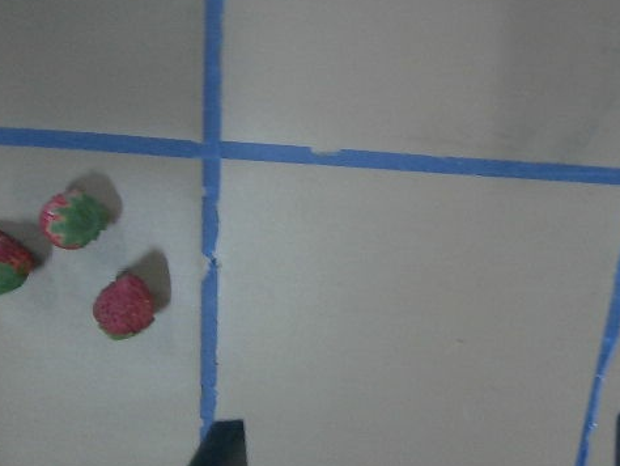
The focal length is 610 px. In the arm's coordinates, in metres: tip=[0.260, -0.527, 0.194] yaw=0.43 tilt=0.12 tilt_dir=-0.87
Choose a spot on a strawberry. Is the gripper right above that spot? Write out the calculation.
Strawberry: at (0, 263)
Spot straight below the gripper: (394, 242)
Error right in the picture ≈ -0.208 m
Error up in the picture ≈ 0.002 m
Picture right, in the arm's axes = (cos(yaw), sin(yaw)) = (cos(0.43), sin(0.43)) = (0.909, 0.417)
Picture up, in the arm's axes = (-sin(yaw), cos(yaw)) = (-0.417, 0.909)
Move = error right × picture right + error up × picture up = -0.208 × (0.909, 0.417) + 0.002 × (-0.417, 0.909) = (-0.190, -0.085) m
New position = tip + move = (0.260, -0.527) + (-0.190, -0.085) = (0.070, -0.612) m
Distance to move = √((-0.190)² + (-0.085)²) = 0.208 m
Lined up (within 0.02 m)? 0.208 ≥ 0.02, so no
